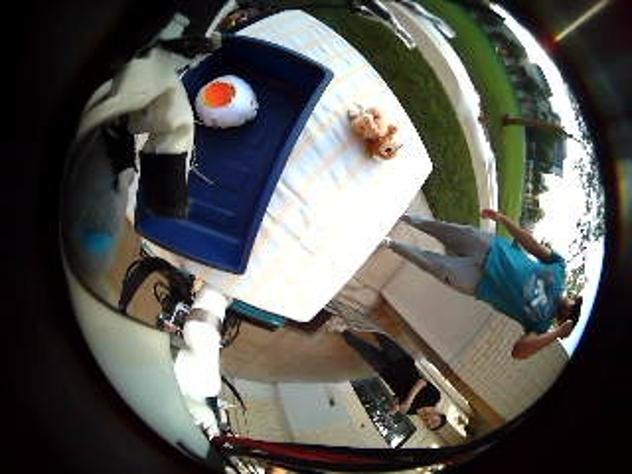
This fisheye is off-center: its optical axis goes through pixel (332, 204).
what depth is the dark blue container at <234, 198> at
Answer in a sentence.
The camera sees the dark blue container at <234, 198> at a depth of 274 mm.
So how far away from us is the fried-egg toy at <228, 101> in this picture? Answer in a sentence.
Along the camera's viewing axis, the fried-egg toy at <228, 101> is 166 mm out.
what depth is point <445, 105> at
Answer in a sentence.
Seen from the camera, point <445, 105> lies at a depth of 1247 mm.
